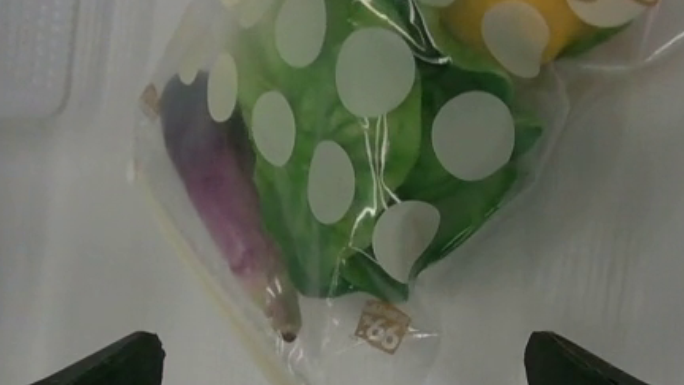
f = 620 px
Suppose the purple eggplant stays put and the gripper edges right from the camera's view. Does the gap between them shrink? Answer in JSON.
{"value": "no"}
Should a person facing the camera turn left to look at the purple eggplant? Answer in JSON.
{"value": "no"}
